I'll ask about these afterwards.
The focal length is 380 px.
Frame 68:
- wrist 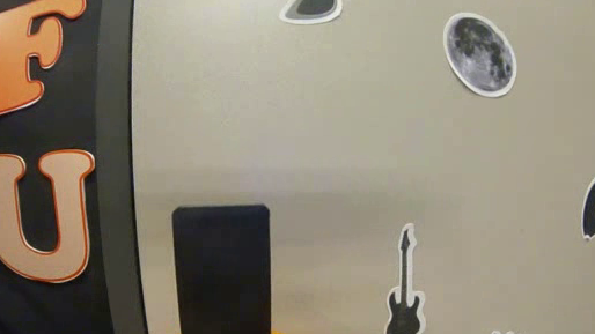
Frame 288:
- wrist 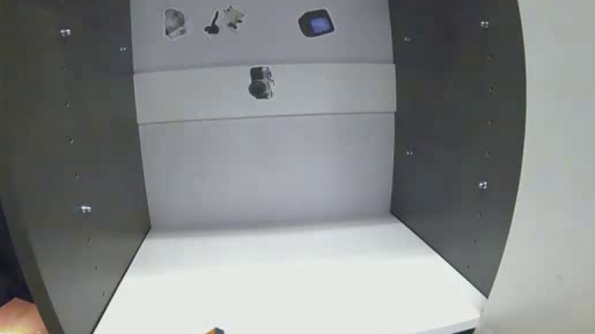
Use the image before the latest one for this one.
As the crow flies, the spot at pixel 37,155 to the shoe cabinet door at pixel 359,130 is 72 cm.
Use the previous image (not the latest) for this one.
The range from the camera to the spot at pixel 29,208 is 63 cm.
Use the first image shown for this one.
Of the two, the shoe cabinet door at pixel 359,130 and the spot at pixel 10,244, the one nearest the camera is the shoe cabinet door at pixel 359,130.
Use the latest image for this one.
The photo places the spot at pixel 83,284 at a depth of 24 cm.
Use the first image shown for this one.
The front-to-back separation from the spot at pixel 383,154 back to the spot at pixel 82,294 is 48 cm.
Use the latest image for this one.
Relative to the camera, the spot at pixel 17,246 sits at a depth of 18 cm.
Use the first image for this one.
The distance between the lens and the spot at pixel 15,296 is 63 cm.
